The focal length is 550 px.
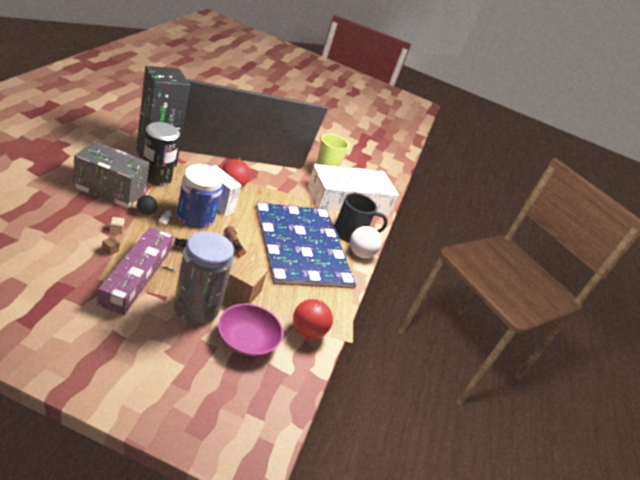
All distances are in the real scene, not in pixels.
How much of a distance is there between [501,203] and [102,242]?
3093mm

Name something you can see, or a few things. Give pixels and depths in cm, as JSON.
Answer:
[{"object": "block", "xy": [245, 281], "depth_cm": 94.5}]

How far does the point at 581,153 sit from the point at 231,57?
13.002 ft

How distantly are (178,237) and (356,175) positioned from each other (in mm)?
489

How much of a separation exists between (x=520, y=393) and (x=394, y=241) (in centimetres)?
98.1

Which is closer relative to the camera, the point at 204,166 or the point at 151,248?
the point at 151,248

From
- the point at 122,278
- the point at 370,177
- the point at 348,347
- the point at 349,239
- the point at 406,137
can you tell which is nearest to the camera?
the point at 122,278

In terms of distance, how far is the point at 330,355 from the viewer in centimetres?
94.6

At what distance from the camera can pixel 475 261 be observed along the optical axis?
2120mm

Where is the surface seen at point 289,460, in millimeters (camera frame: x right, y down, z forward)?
(-43, 308, 772)

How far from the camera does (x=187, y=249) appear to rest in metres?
0.841

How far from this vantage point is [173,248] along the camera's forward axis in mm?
1038

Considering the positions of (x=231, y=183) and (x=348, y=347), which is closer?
(x=231, y=183)

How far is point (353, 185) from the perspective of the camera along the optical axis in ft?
4.240

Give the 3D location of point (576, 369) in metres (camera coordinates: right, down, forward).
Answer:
(1.173, 0.592, 2.528)

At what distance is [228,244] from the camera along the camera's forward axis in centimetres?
87.2

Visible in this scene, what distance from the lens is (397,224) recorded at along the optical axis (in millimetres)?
3046

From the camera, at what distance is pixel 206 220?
1.094 metres
